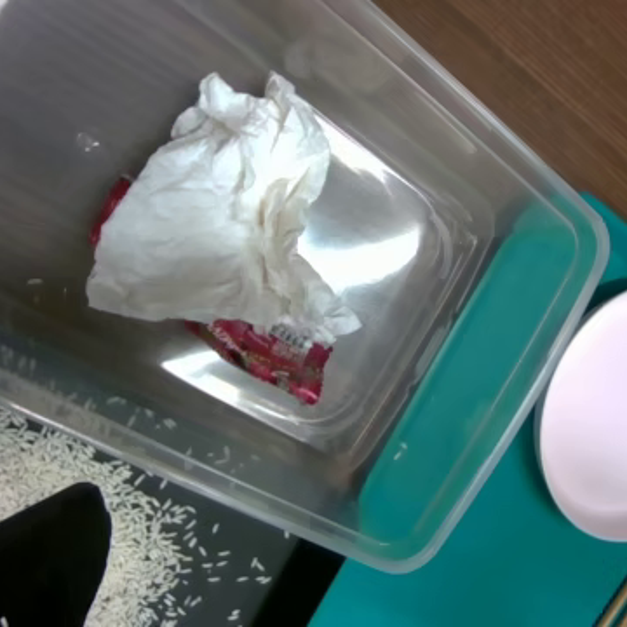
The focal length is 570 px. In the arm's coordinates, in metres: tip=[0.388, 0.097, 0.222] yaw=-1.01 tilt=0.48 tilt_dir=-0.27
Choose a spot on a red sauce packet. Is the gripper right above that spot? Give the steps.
Red sauce packet: at (277, 356)
Going straight down, the gripper lands at: (242, 335)
Error right in the image ~ 0.017 m
Error up in the image ~ -0.012 m
Image right, in the arm's axes = (cos(yaw), sin(yaw)) = (cos(-1.01), sin(-1.01)) = (0.532, -0.847)
Image up, in the arm's axes = (-sin(yaw), cos(yaw)) = (0.847, 0.532)
Move = error right * image right + error up * image up = 0.017 * (0.532, -0.847) + (-0.012) * (0.847, 0.532) = (-0.001, -0.021) m
Goal = tip + move = (0.388, 0.097) + (-0.001, -0.021) = (0.387, 0.076) m
Distance to move = sqrt((-0.001)**2 + (-0.021)**2) = 0.021 m
Lined up (within 0.02 m)? 0.021 >= 0.02, so no
